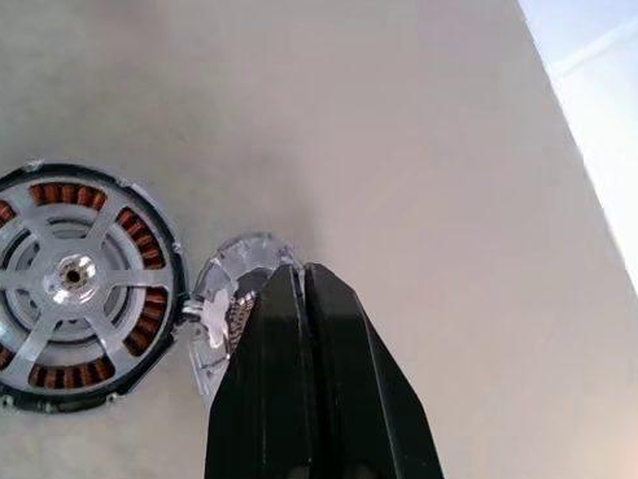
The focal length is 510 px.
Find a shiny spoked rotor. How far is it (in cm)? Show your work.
Location: (53, 275)
Endpoints: (19, 406), (86, 168)
Span in the image = √((86 - 19)² + (406 - 168)²) = 247 px
Actual span ≈ 8.2 cm
Distance from the camera = focal length × actual span / span in the image = 510 × 8.2 / 247 = 16.9 cm
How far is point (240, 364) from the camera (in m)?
0.07
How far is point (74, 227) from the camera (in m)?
0.18
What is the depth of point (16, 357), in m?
0.16
